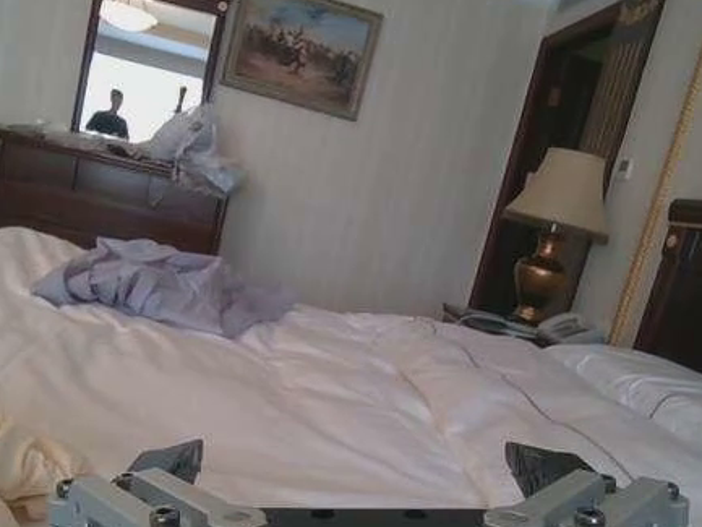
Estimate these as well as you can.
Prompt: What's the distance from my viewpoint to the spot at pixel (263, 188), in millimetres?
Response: Its depth is about 3748 mm.

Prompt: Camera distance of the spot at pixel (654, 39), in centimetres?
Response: About 271.7 cm from the camera.

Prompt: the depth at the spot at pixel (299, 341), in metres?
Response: Maybe 1.364 m.

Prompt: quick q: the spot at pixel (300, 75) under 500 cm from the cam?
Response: yes

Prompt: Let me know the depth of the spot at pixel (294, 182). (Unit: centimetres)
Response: The camera is 377.3 cm from the spot at pixel (294, 182).

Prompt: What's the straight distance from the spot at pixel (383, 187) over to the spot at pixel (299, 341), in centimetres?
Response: It's about 258.7 cm.

